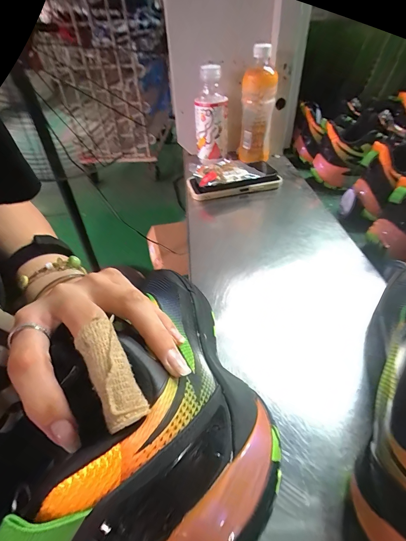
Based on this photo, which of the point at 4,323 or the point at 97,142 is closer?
the point at 4,323

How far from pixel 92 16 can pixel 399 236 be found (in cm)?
188.2

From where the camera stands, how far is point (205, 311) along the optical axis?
0.872 feet

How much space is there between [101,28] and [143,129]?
52.6 cm

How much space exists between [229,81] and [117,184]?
5.530 ft

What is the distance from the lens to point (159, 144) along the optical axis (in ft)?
7.134

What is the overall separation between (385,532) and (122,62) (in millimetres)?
2018

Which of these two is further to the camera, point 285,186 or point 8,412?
point 285,186

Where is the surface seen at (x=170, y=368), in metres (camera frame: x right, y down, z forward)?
(-0.017, 0.051, 0.146)

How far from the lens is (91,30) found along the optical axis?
1503mm

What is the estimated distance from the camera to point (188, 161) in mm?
662

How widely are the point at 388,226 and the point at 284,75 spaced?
1.193ft

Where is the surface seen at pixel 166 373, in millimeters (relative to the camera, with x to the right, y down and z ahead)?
(-19, 54, 146)

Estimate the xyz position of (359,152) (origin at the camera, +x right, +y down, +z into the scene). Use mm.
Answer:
(287, -215, 510)

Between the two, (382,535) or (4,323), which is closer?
(382,535)

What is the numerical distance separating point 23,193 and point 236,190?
340 mm

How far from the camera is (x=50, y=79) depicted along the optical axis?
1.737 m

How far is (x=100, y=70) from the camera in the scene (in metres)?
1.609

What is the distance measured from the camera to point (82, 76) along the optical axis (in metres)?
1.639

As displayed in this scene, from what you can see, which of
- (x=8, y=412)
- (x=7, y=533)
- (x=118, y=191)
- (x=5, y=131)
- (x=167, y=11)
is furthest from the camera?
(x=118, y=191)

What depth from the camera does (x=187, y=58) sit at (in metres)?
0.525

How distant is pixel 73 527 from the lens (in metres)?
0.094

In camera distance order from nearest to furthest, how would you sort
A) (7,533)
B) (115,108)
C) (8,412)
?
(7,533) < (8,412) < (115,108)
